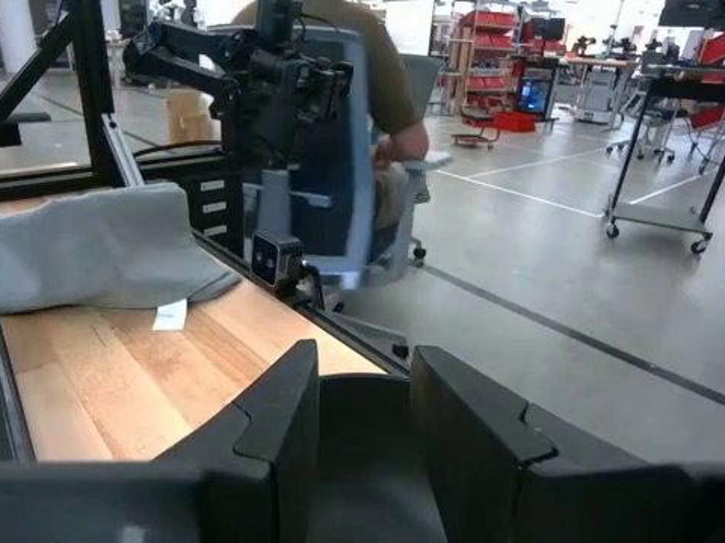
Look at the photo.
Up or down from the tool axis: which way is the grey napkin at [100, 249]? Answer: Go down.
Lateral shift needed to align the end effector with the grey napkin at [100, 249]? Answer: 20.3 cm to the left, more or less.
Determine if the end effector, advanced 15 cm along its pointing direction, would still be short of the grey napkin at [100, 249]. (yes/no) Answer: Yes.
